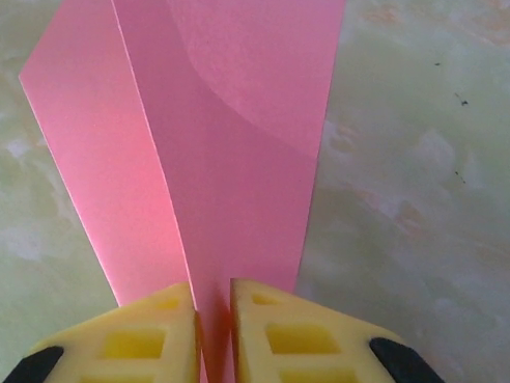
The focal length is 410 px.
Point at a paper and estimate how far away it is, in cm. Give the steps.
Pixel: (216, 77)
Edges: (30, 102), (317, 151)
Size in the image = sqrt((317 - 30)^2 + (151 - 102)^2) = 291 px
Actual size ≈ 9.2 cm
Distance from the camera = focal length * actual size / size in the image = 410 * 9.2 / 291 = 13.0 cm
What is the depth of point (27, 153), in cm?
12.0
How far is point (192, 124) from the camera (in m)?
0.126
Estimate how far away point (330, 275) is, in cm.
11.4
